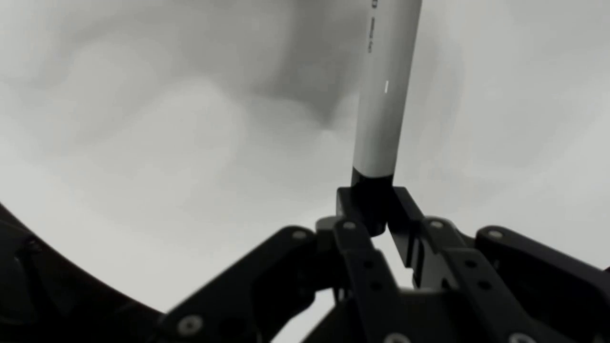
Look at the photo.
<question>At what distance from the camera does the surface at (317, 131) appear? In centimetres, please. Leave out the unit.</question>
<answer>24.6</answer>
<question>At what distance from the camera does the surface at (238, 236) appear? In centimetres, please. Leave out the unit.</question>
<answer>28.7</answer>
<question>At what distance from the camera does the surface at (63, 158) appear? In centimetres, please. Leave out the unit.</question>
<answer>24.7</answer>
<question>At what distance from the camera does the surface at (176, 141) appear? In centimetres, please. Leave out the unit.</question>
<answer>24.5</answer>
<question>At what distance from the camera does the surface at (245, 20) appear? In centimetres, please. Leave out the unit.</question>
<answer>21.0</answer>
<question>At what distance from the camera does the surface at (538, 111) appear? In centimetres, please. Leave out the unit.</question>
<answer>24.7</answer>
